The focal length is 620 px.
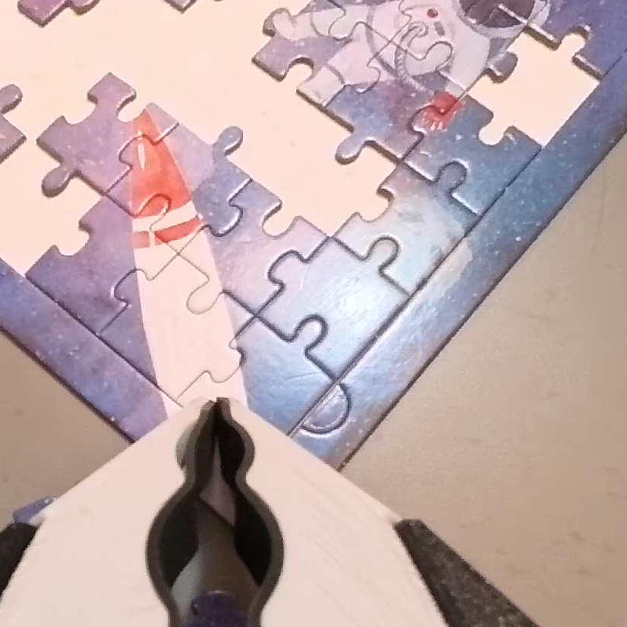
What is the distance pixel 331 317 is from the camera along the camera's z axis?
170 millimetres

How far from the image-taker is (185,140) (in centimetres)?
18.9

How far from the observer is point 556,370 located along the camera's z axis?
0.172 meters

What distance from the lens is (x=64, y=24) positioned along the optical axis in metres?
0.203

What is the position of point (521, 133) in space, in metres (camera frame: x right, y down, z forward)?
(0.057, -0.047, 0.205)

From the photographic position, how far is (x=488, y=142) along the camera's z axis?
0.664 feet

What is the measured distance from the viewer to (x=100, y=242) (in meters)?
0.170

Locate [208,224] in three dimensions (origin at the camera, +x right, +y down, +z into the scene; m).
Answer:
(-0.030, -0.022, 0.178)

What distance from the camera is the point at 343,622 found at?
0.238ft

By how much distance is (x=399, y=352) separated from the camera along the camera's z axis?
169mm

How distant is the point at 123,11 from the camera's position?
208 mm

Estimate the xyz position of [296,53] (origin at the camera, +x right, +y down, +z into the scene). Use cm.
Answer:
(-0.8, -7.2, 20.8)
